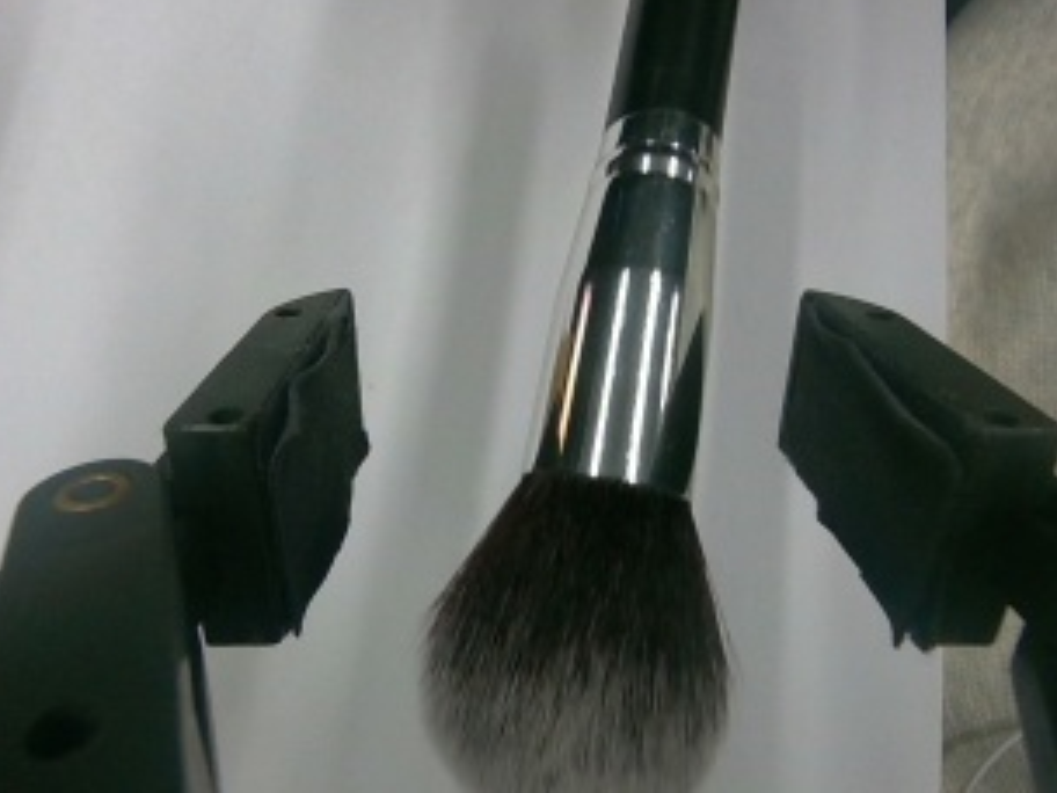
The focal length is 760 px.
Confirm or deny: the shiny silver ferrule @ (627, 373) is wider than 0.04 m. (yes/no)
no
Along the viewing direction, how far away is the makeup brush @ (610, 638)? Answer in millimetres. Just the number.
78
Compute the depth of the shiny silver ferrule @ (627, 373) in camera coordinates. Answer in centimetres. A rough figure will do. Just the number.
9
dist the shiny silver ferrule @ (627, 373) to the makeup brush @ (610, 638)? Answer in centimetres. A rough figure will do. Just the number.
3
